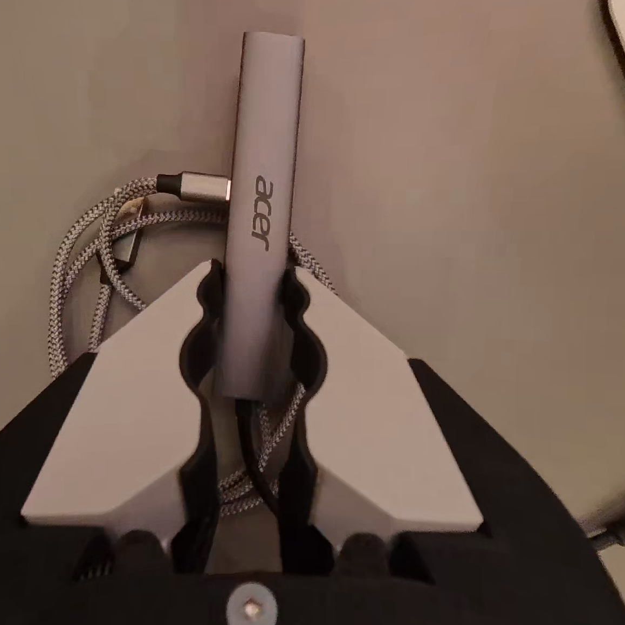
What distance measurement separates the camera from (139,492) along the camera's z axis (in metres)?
0.063

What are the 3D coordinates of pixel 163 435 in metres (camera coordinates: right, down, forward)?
(-0.026, 0.021, 0.072)

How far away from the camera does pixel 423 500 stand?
69 mm

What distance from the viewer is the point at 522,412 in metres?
0.161

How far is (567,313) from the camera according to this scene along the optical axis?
0.536ft

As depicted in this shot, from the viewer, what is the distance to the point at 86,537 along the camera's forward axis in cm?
5.6

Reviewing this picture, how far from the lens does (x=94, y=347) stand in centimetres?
15.1

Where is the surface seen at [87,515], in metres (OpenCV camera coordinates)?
(-0.033, 0.030, 0.059)

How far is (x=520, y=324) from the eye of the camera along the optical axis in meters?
0.162

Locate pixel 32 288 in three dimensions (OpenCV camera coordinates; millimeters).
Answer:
(-108, -9, 152)

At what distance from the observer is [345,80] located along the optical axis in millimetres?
162

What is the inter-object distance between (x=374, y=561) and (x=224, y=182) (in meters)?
0.117

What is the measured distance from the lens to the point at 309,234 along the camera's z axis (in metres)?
0.159
